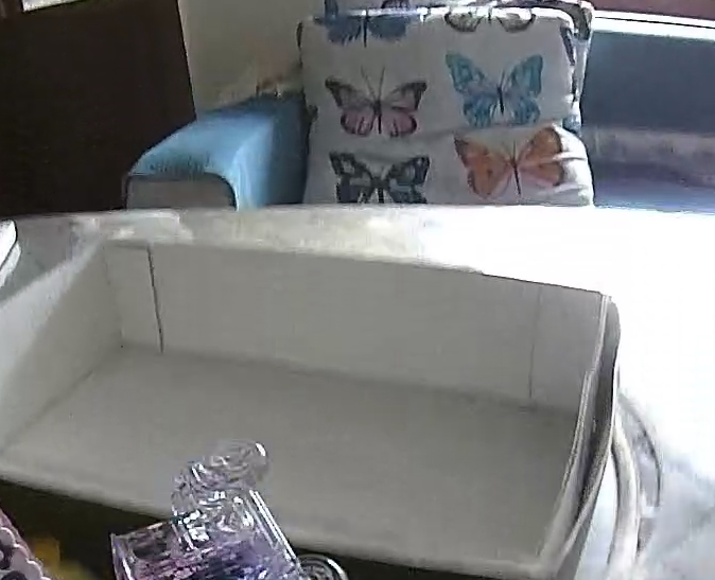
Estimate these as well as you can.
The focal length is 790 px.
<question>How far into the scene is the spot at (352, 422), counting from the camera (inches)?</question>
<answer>14.7in.</answer>
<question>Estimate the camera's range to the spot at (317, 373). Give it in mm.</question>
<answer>Close to 415mm.</answer>
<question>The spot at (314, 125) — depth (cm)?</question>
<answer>Maybe 172.6cm.</answer>
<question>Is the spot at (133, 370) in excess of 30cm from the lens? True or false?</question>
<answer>True</answer>
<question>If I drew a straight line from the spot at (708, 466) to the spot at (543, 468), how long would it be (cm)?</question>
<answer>About 8.2cm.</answer>
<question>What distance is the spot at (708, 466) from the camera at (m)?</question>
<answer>Its depth is about 0.335m.</answer>
